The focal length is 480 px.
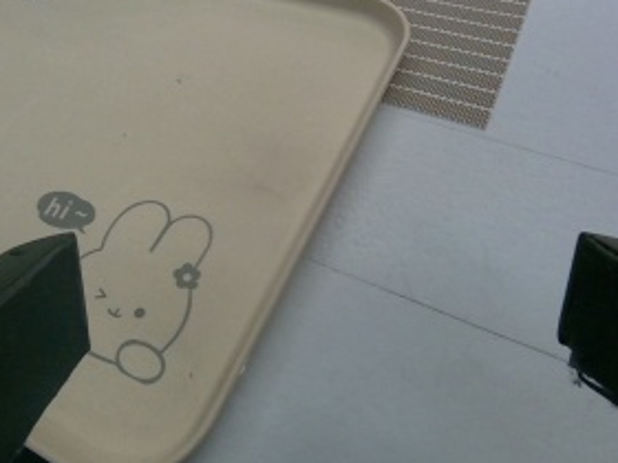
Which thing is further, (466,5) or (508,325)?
(466,5)

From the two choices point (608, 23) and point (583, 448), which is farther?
point (608, 23)

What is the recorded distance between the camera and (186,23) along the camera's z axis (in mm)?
281

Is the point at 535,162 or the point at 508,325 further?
the point at 535,162

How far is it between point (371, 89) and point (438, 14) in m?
0.08

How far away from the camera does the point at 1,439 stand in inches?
2.48

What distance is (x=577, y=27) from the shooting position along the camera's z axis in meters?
0.27

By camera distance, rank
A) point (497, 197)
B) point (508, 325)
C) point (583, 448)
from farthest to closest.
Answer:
point (497, 197) → point (508, 325) → point (583, 448)

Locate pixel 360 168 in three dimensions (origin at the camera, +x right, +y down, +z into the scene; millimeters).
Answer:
(24, -29, 224)

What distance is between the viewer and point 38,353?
72mm

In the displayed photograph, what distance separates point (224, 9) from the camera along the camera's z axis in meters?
0.28

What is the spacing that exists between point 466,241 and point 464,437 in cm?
7.7

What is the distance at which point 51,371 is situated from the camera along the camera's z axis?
0.250 ft

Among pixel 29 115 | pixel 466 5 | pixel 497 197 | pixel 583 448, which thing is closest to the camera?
pixel 583 448

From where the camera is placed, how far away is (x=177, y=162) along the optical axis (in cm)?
22.8

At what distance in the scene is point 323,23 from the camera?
27.3 centimetres

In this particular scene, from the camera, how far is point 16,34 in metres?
0.29

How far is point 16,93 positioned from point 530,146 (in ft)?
0.90

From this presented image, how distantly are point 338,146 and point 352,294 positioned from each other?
2.91 inches

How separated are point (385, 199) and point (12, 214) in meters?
0.17

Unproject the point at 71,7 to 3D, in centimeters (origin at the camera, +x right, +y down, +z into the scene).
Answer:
(-15.4, -14.5, 29.6)

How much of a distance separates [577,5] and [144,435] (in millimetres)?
310

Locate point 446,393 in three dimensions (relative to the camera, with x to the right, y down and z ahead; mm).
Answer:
(48, 57, 173)
